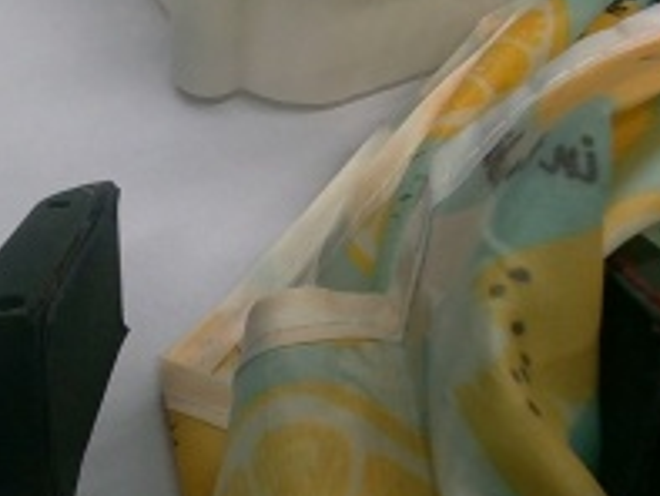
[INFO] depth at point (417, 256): 8 centimetres
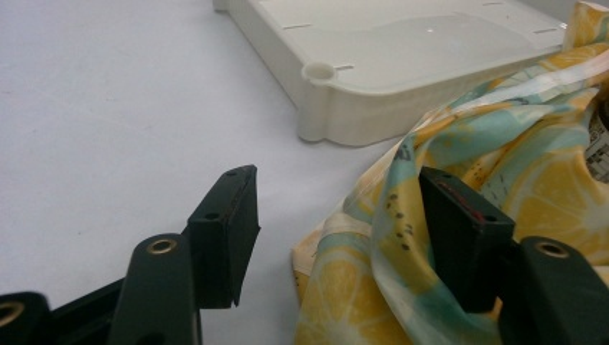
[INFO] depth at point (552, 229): 9 centimetres
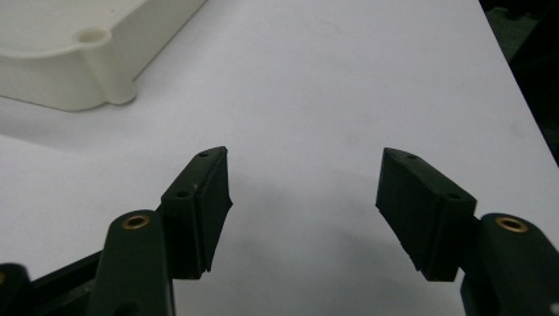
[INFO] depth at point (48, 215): 12 centimetres
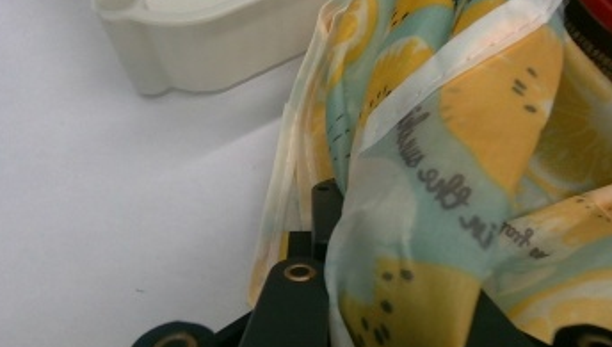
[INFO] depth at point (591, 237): 9 centimetres
